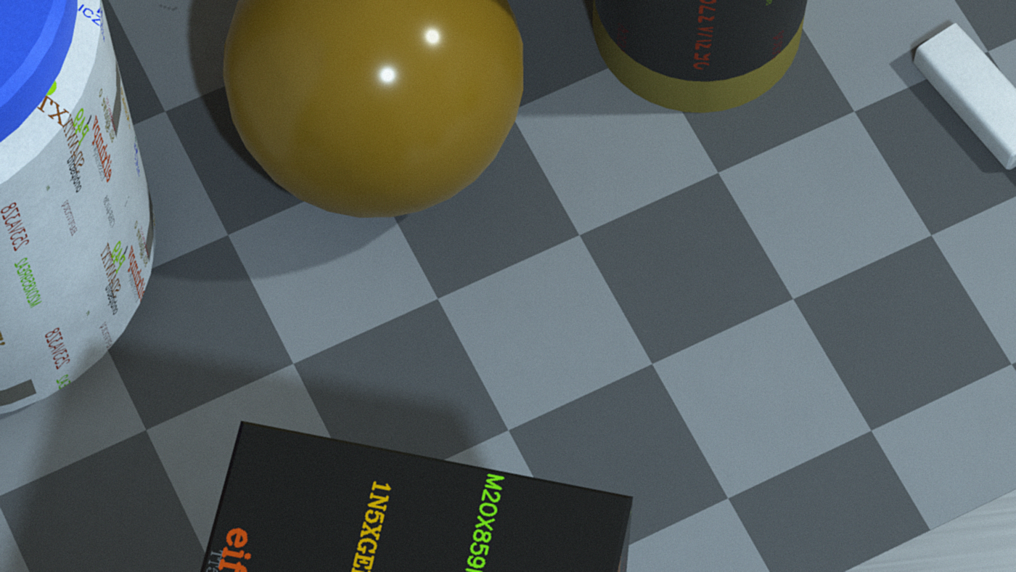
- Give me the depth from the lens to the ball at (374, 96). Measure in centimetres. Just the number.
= 62.7
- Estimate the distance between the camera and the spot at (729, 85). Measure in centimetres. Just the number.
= 68.2
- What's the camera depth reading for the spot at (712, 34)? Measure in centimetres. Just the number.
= 65.9
